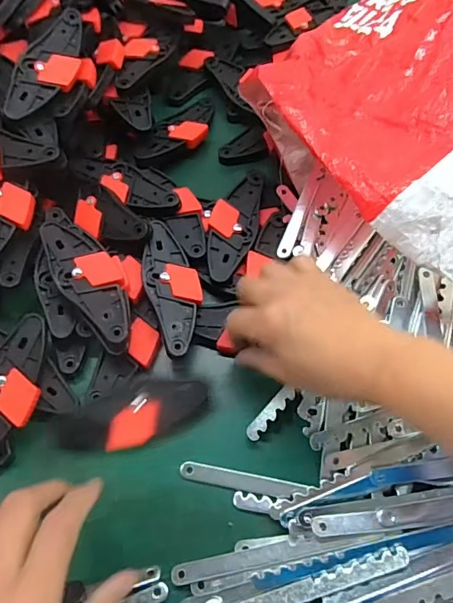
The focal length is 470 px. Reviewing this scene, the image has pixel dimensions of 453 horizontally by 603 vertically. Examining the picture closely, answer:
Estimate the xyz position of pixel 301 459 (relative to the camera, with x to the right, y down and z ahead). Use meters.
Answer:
(0.057, 0.121, 0.360)

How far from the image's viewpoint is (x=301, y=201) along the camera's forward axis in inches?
17.22

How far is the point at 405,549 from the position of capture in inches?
12.36

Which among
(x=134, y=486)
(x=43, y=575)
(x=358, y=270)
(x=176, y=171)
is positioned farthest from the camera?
(x=176, y=171)

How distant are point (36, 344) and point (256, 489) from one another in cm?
20.9

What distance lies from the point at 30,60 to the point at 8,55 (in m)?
0.050

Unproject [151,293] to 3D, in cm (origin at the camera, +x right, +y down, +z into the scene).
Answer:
(-6.4, -0.6, 39.9)

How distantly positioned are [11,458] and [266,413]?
201mm

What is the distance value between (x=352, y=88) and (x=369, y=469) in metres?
0.324

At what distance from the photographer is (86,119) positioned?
479 mm

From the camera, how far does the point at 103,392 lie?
0.384m

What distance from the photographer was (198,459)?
1.219 feet

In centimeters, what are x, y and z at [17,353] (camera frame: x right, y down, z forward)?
(-16.7, 4.2, 37.5)

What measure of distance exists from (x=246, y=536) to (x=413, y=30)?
1.414ft

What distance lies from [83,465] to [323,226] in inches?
11.25

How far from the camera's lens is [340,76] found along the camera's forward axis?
43.2 cm

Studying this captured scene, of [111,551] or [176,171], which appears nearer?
[111,551]

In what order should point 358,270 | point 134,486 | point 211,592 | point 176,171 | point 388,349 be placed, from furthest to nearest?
point 176,171
point 358,270
point 134,486
point 211,592
point 388,349

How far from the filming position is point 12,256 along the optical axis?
1.325ft

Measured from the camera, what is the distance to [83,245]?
0.397m

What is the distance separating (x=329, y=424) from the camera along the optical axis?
0.365m

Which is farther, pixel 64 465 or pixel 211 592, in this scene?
pixel 64 465

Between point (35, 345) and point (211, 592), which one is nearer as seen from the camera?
point (211, 592)
